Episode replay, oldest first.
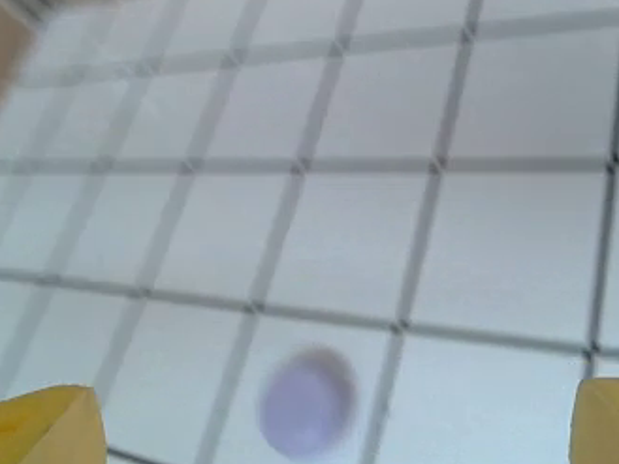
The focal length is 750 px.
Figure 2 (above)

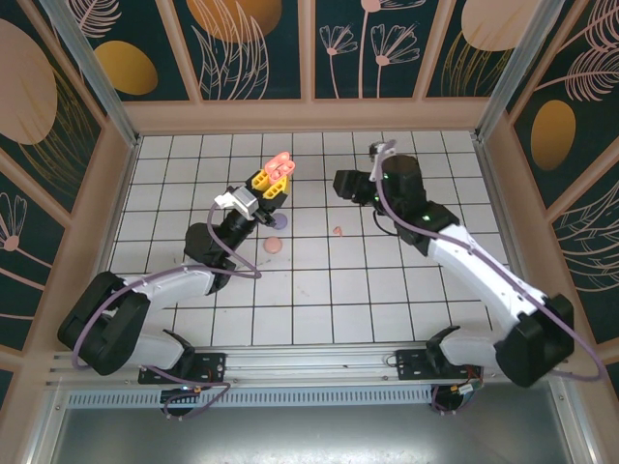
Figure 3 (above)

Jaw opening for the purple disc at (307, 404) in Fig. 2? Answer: 2.0 inches
